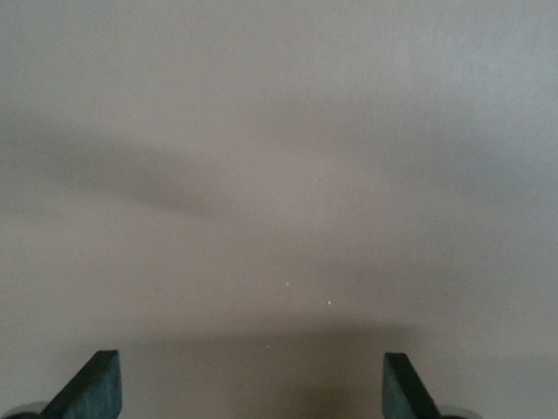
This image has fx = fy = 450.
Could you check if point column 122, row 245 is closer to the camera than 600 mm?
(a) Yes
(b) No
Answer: (a) Yes
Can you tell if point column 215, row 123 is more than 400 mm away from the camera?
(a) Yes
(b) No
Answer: (b) No
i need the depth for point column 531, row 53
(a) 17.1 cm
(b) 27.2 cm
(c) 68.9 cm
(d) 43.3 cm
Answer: (b) 27.2 cm
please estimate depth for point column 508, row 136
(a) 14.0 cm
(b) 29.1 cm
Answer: (b) 29.1 cm
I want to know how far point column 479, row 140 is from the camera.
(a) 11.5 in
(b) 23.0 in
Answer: (a) 11.5 in
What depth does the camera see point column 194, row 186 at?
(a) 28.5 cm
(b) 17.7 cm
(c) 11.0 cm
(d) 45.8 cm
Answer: (a) 28.5 cm
